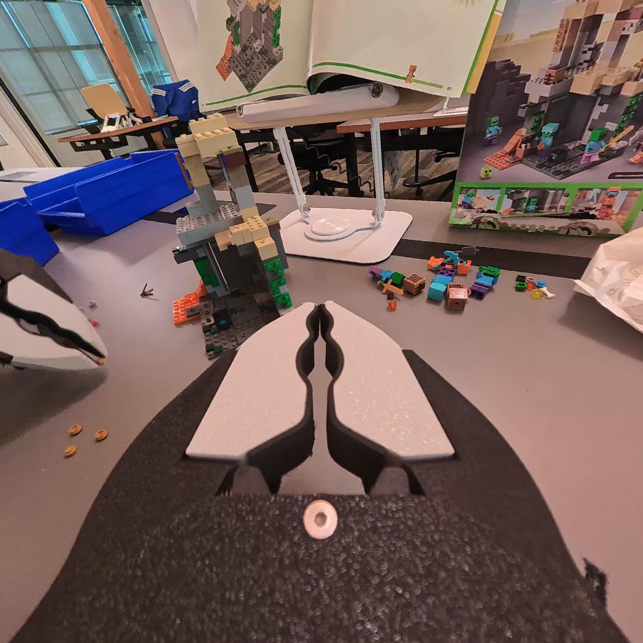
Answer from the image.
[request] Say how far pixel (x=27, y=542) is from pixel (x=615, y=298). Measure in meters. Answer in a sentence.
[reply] That's roughly 0.455 m.
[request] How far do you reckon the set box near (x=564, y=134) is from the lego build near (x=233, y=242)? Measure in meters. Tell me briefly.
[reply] Looks like 0.364 m.
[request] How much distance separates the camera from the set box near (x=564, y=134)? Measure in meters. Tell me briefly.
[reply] Estimated at 0.299 m.
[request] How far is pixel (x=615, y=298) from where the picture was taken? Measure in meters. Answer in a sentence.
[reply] Its depth is about 0.227 m.
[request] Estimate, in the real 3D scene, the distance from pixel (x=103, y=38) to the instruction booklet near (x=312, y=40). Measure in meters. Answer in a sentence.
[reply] It comes to 4.915 m.
